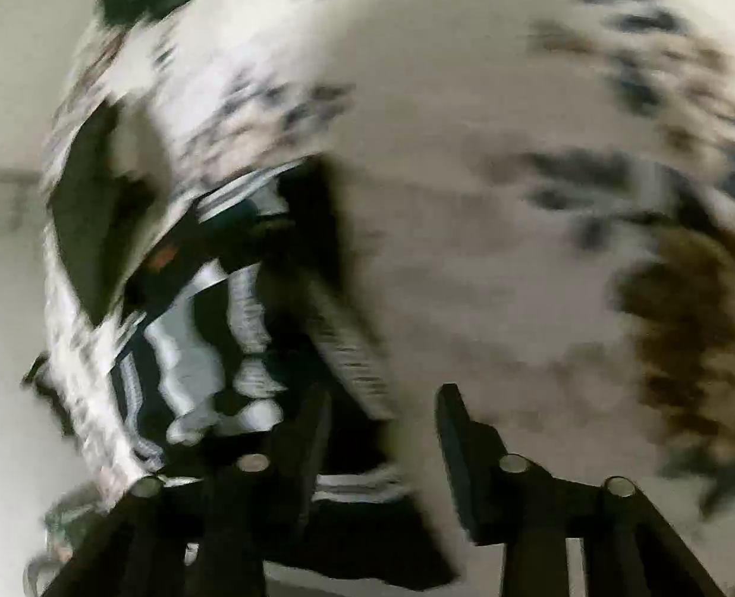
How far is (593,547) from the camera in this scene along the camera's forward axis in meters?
0.05

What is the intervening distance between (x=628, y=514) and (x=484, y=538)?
0.100 ft

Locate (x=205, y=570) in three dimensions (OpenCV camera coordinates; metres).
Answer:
(-0.028, 0.045, 0.045)

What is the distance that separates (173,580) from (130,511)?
1.7 centimetres

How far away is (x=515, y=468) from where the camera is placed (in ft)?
0.22

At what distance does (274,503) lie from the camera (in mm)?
66

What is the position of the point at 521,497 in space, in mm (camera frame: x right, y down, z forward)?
(30, 39, 60)

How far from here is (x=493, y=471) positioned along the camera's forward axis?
69mm

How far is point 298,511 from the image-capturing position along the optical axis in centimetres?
6.4

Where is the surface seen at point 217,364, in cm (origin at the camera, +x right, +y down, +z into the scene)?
(-11.5, 5.1, 26.3)

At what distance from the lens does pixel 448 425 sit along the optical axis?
0.09m

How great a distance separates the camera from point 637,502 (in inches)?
2.04

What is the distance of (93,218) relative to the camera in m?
0.38

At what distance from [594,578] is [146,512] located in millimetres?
90

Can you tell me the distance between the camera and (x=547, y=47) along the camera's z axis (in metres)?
0.13
